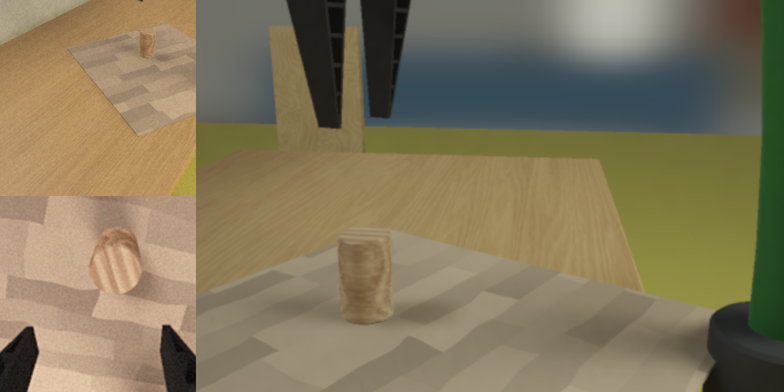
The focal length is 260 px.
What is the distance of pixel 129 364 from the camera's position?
0.31 meters

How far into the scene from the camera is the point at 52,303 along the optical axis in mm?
280

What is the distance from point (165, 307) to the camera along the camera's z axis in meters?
0.27

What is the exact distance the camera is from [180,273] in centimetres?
25.1

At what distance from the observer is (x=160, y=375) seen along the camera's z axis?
1.025 ft

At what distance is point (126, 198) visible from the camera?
0.737ft

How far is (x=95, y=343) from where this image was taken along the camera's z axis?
11.75 inches

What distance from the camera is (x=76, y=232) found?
0.24m

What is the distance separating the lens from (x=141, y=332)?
0.29 meters
